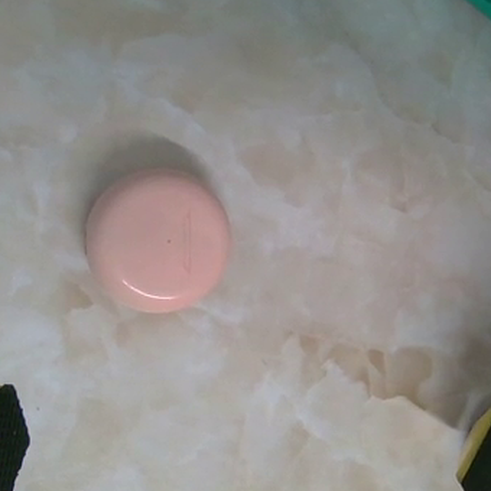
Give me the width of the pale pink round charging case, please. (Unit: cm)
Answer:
~4.8cm
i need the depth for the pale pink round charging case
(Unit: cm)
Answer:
~18.8cm
